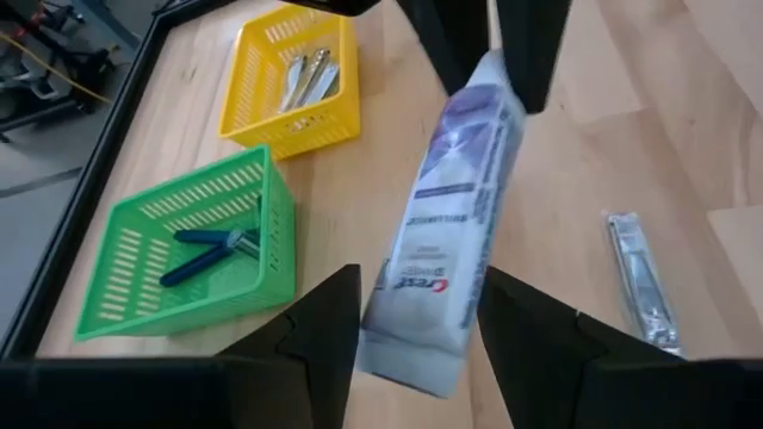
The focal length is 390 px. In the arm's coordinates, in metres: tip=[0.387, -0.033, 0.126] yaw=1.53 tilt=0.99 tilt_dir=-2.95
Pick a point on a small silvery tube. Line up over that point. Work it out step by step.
Small silvery tube: at (425, 297)
Where the gripper would land: (420, 285)
Gap right in the image ≈ 0.007 m
Gap up in the image ≈ -0.013 m
Image right, in the arm's axes = (cos(yaw), sin(yaw)) = (cos(1.53), sin(1.53)) = (0.041, 0.999)
Image up, in the arm's axes = (-sin(yaw), cos(yaw)) = (-0.999, 0.041)
Move = gap right × image right + gap up × image up = 0.007 × (0.041, 0.999) + (-0.013) × (-0.999, 0.041) = (0.013, 0.006) m
Goal = tip + move = (0.387, -0.033) + (0.013, 0.006) = (0.400, -0.027) m
Length of the move = √(0.013² + 0.006²) = 0.014 m
Lined up before the move (within 0.02 m)? 0.014 < 0.02, so yes
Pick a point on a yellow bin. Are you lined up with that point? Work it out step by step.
Yellow bin: at (295, 30)
Where the gripper would land: (420, 285)
Gap right in the image ≈ -0.129 m
Gap up in the image ≈ 0.322 m
Image right, in the arm's axes = (cos(yaw), sin(yaw)) = (cos(1.53), sin(1.53)) = (0.041, 0.999)
Image up, in the arm's axes = (-sin(yaw), cos(yaw)) = (-0.999, 0.041)
Move = gap right × image right + gap up × image up = -0.129 × (0.041, 0.999) + 0.322 × (-0.999, 0.041) = (-0.327, -0.116) m
Goal = tip + move = (0.387, -0.033) + (-0.327, -0.116) = (0.060, -0.149) m
Length of the move = √((-0.327)² + (-0.116)²) = 0.347 m
Lined up (within 0.02 m)? 0.347 ≥ 0.02, so no
